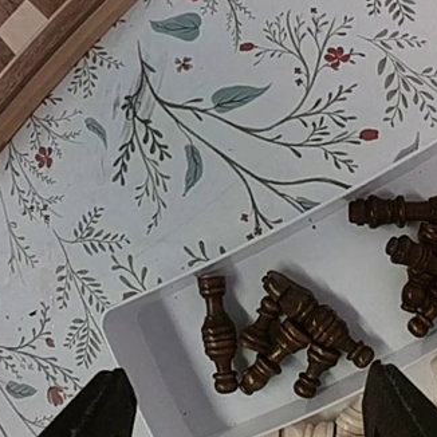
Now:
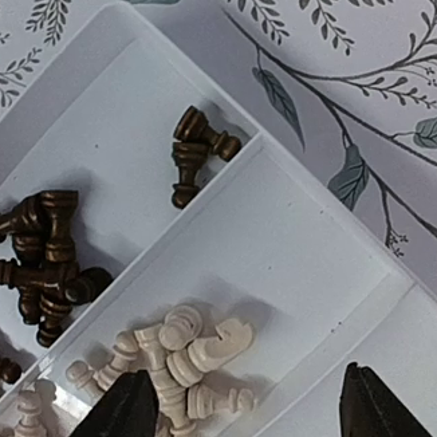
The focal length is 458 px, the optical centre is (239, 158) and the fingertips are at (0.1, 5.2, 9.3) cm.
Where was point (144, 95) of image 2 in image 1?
out of view
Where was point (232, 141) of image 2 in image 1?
out of view
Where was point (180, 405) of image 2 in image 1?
out of view
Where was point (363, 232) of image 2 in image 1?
out of view
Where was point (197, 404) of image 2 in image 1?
out of view
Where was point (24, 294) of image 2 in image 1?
[414, 279]
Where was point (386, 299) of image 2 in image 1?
out of view
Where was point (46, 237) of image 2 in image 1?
out of view
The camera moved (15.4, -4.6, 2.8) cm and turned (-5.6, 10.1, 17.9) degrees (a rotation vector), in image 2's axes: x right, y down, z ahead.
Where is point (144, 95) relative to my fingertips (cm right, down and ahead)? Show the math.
In image 1: out of view, so can't triangulate
Estimated depth ≈ 20.0 cm
Right of the camera ≈ -4.3 cm
Down from the camera ≈ -2.8 cm
From the fingertips = (right, down, depth) - fingertips = (-4.3, -2.8, 20.0) - (0.1, 5.2, 9.3) = (-4.4, -8.0, 10.7) cm
Between the fingers? no
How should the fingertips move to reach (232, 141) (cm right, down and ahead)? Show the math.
In image 1: out of view, so can't triangulate
Estimated depth ≈ 18.7 cm
Right of the camera = (x - centre x) × depth / focal length = (232 - 239) × 18.7 / 458 = -0.3 cm
Down from the camera = (y - centre y) × depth / focal length = (141 - 158) × 18.7 / 458 = -0.7 cm
From the fingertips = (right, down, depth) - fingertips = (-0.3, -0.7, 18.7) - (0.1, 5.2, 9.3) = (-0.4, -5.9, 9.4) cm
Between the fingers? no
